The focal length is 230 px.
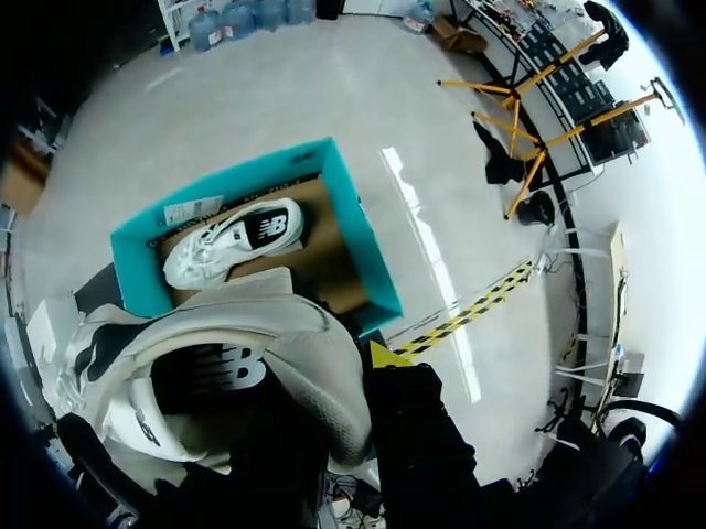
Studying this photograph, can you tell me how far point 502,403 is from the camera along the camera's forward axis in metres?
1.45

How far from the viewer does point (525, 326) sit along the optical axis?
1.54 metres

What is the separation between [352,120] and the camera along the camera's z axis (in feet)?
4.32

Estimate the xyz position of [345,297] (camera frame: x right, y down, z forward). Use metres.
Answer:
(-0.017, 0.071, 0.447)

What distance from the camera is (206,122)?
3.612 ft

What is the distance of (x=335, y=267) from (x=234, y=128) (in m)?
1.30

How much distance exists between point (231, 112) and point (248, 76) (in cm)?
37.5

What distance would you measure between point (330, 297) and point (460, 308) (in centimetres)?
122.8

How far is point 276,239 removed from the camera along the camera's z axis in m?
0.39

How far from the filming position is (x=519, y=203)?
1584 mm

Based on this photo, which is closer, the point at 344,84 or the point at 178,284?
the point at 178,284

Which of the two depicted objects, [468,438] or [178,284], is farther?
[468,438]

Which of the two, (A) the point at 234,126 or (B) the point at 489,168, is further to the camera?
(B) the point at 489,168

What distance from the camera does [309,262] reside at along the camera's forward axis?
0.44 metres

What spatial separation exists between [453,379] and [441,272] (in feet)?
2.50

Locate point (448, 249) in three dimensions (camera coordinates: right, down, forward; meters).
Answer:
(0.593, -0.067, 1.397)

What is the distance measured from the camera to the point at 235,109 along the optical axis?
114.8cm
